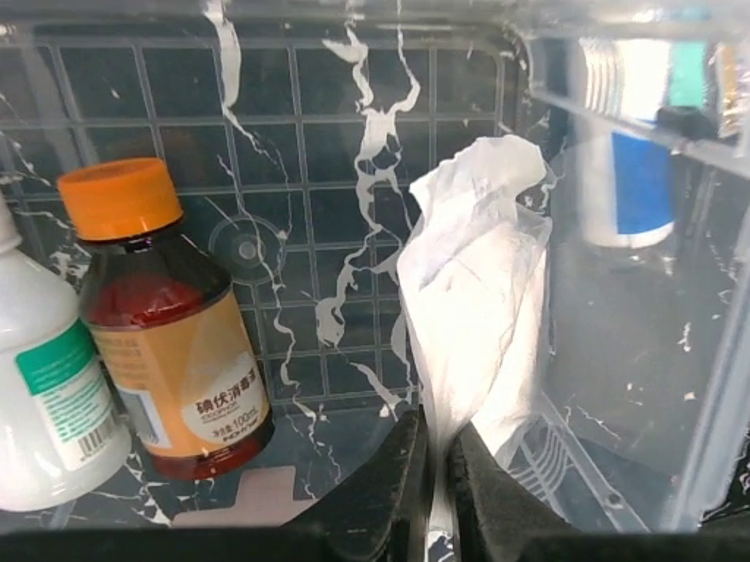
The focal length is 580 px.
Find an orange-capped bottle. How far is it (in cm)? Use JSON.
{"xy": [158, 311], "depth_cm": 16.3}
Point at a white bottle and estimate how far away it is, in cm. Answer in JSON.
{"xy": [57, 438], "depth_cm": 17.6}
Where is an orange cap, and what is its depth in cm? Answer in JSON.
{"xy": [116, 198], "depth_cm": 15.2}
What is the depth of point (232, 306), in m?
0.18
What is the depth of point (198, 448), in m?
0.18
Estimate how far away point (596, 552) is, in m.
0.03
